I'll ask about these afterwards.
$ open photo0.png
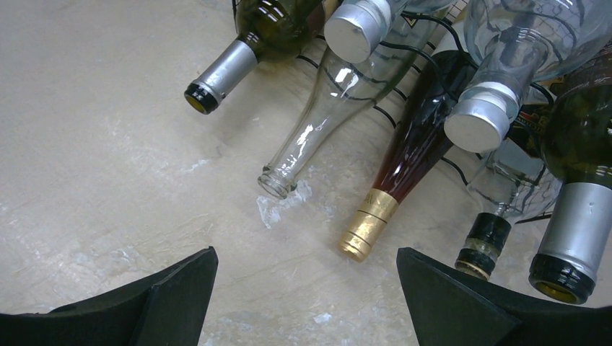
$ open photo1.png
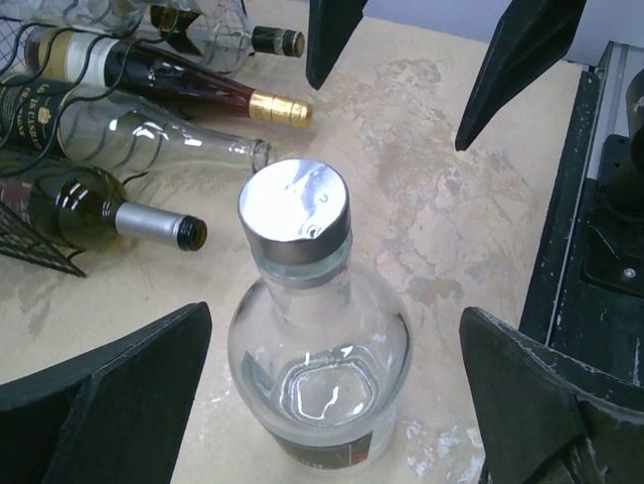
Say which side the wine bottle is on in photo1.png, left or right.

Left.

